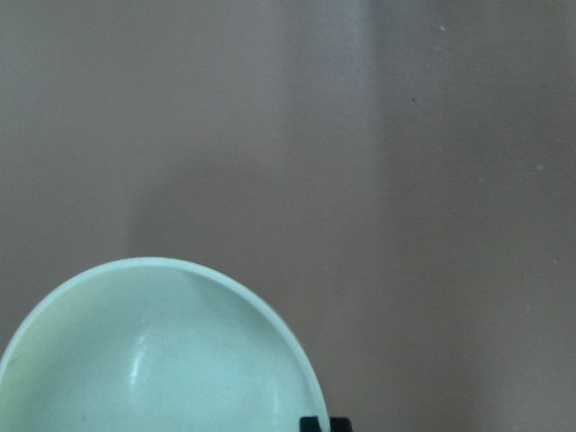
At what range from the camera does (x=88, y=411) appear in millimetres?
198

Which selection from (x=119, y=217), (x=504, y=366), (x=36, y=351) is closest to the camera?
(x=36, y=351)

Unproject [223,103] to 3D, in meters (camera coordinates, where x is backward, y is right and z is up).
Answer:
(-0.278, -0.044, 0.074)

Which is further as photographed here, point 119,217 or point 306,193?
point 119,217

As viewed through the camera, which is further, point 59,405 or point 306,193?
point 306,193

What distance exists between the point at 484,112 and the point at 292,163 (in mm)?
116

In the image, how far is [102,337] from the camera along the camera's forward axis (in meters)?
0.201

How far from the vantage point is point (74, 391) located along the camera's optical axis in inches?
7.75

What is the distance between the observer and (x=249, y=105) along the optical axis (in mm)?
273

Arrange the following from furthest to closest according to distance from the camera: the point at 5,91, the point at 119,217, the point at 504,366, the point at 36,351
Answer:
the point at 5,91, the point at 119,217, the point at 504,366, the point at 36,351

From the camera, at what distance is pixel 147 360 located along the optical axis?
0.209 meters

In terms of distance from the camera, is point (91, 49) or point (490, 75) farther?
point (91, 49)

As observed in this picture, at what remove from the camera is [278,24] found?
270 millimetres

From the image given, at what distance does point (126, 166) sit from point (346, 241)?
16.3 cm

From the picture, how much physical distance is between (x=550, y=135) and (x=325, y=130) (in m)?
0.126

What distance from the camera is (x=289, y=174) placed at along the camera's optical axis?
0.871 feet

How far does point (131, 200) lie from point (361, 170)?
0.524ft

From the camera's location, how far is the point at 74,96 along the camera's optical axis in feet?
1.003

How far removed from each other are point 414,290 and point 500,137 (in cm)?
10.0

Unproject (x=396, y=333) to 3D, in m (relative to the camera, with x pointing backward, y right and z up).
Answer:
(-0.247, 0.064, -0.071)

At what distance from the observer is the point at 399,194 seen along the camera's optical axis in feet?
0.817

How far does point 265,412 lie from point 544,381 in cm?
15.4

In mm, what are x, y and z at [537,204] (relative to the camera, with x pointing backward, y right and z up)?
(-231, 138, 6)
